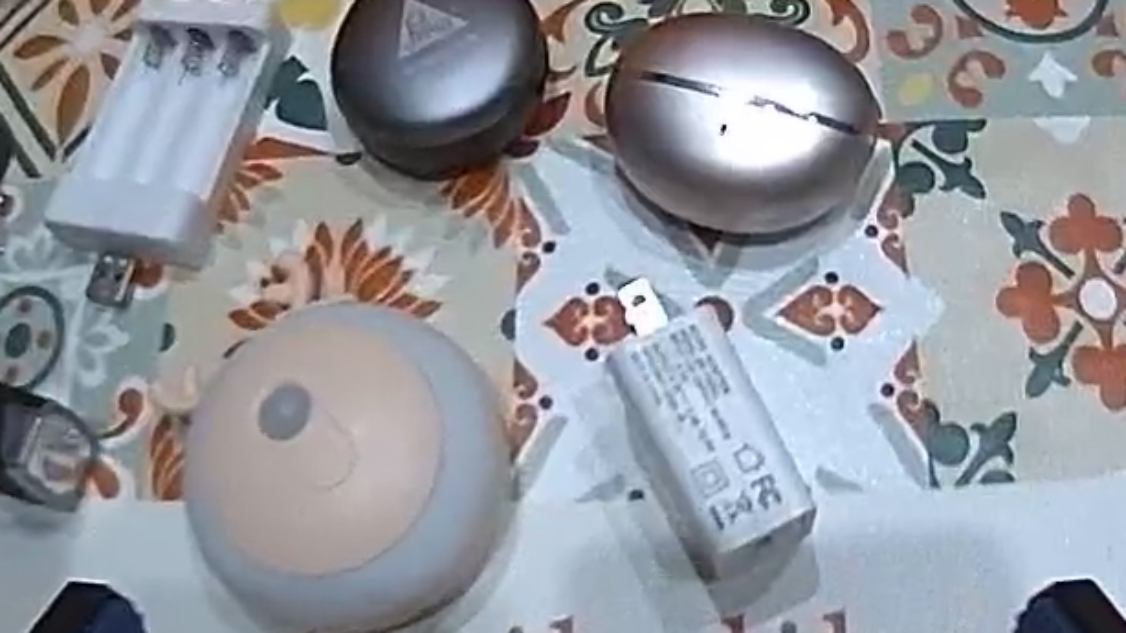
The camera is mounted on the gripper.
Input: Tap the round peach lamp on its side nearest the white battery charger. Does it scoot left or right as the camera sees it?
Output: Right.
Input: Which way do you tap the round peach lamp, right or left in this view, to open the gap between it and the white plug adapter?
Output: Left.
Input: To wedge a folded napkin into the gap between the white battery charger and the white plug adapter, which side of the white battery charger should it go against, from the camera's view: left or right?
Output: Right.
